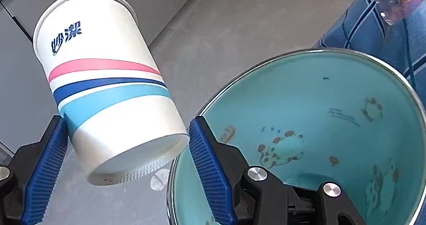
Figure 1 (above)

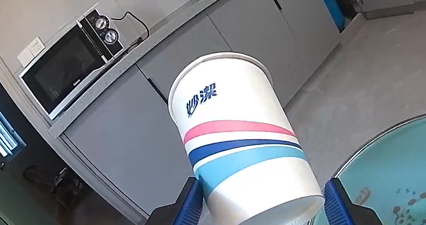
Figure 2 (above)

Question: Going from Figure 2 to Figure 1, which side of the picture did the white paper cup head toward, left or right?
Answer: left

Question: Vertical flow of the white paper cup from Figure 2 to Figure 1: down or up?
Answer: up

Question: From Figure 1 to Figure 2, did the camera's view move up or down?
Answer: up

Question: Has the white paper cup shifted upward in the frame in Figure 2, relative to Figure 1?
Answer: no

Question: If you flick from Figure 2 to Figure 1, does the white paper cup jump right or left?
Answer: left

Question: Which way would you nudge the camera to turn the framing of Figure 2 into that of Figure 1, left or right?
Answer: right

